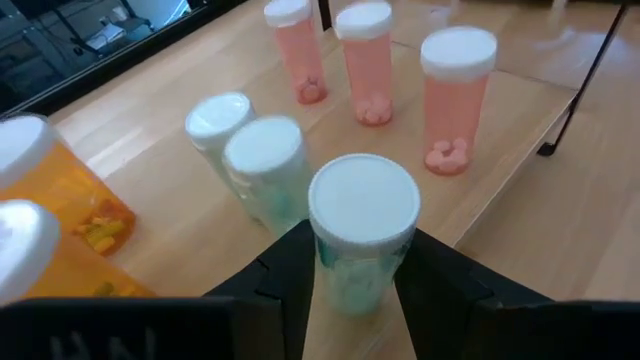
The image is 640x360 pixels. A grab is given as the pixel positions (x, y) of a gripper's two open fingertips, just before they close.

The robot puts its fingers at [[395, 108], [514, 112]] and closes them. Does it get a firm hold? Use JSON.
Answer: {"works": true}

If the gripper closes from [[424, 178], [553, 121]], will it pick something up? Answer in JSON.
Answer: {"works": false, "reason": "slips"}

